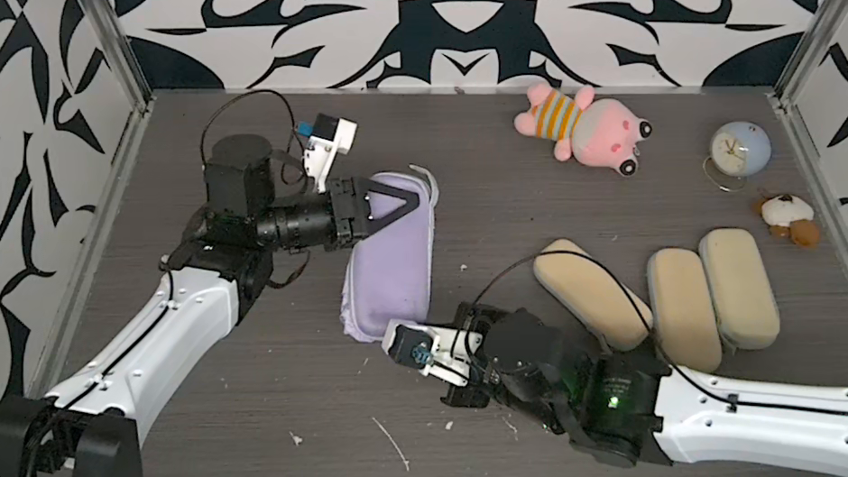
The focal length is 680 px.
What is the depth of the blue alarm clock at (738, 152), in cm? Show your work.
Actual size ≈ 10.9 cm
Endpoints: (712, 178), (763, 127)
Size in the image = √((763 - 712)² + (178 - 127)²) = 72 px
Depth = focal length × actual size / size in the image = 680 × 10.9 / 72 = 102.9 cm
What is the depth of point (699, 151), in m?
1.117
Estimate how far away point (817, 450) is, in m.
0.472
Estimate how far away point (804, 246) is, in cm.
101.1
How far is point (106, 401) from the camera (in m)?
0.454
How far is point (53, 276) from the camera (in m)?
1.014
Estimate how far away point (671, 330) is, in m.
0.906
